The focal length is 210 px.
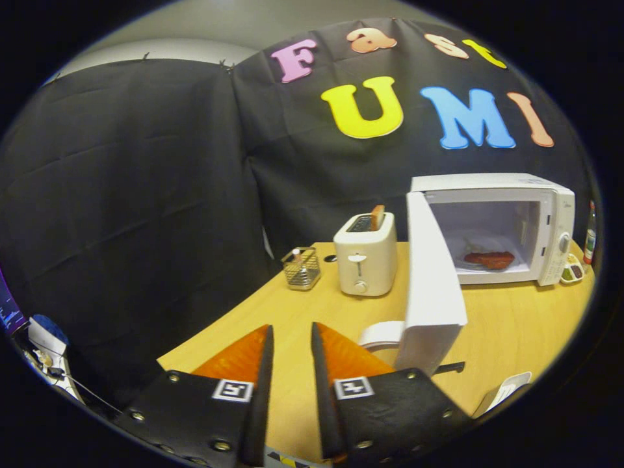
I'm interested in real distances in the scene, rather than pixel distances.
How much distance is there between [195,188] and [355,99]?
0.75 meters

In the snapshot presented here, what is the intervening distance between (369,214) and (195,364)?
23.25 inches

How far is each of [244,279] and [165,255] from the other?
1.243ft

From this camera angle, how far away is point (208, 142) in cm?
74.4

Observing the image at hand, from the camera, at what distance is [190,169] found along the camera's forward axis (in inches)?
27.66

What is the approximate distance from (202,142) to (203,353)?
0.86 meters

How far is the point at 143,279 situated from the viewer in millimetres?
565

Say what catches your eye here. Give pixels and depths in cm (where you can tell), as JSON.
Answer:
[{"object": "reddish food", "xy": [491, 260]}, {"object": "small wire basket", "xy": [301, 268]}, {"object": "bench", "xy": [506, 324]}, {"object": "toaster", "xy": [366, 257], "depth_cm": 41.6}, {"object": "microwave", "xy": [519, 223]}]

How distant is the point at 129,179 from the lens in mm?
513

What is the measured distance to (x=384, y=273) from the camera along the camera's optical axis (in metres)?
0.42

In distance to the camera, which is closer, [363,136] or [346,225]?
[346,225]

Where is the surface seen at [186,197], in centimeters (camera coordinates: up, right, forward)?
(16.6, -47.2, 69.7)

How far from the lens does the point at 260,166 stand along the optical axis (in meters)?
0.93

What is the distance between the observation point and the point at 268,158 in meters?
0.90

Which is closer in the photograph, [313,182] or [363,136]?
[363,136]

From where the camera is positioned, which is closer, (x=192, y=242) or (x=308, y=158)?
(x=192, y=242)

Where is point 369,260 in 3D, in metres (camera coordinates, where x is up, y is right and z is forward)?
(-0.060, 0.117, 0.416)

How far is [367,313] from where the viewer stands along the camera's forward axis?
39.3 cm
